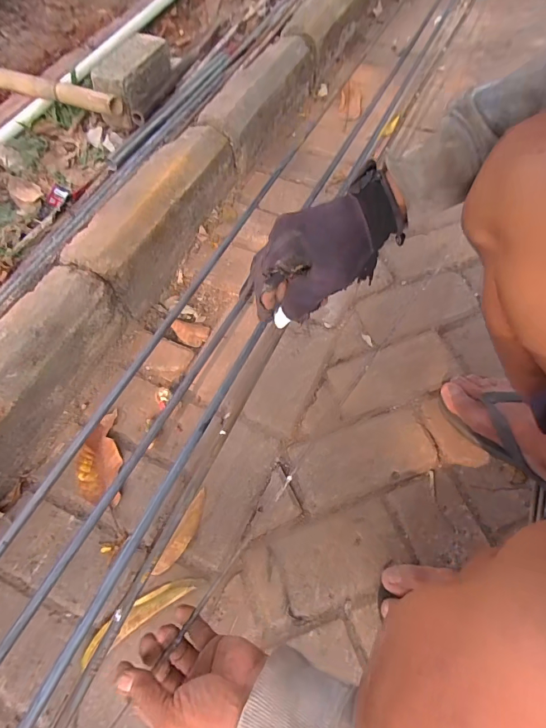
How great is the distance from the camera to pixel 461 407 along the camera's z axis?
56.5 cm

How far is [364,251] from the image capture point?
343 mm

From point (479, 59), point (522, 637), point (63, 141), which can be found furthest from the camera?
point (479, 59)

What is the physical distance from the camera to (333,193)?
2.704 feet

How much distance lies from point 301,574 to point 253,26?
48.47 inches

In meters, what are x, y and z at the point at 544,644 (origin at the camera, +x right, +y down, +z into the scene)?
(0.073, 0.076, 0.107)

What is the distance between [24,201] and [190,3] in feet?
2.53

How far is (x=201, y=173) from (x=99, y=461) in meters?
0.52

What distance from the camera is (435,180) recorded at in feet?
1.06

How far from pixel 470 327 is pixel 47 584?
2.197 feet

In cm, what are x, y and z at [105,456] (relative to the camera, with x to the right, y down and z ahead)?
(-24.0, 13.3, 56.9)

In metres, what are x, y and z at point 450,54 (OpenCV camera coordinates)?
(0.467, -0.816, 1.046)

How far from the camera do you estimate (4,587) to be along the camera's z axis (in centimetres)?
50.3

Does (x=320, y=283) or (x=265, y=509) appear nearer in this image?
(x=320, y=283)

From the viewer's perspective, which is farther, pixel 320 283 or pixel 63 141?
pixel 63 141

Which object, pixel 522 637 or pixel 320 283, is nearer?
pixel 522 637

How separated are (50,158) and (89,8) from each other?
99.9 cm

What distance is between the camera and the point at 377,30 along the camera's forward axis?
1.10 metres

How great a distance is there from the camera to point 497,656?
11.2 cm

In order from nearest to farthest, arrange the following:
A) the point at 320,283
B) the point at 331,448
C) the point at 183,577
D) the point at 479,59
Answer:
the point at 320,283, the point at 183,577, the point at 331,448, the point at 479,59

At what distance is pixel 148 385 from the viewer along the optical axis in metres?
0.63

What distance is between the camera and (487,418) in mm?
542

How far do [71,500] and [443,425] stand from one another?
1.773 feet
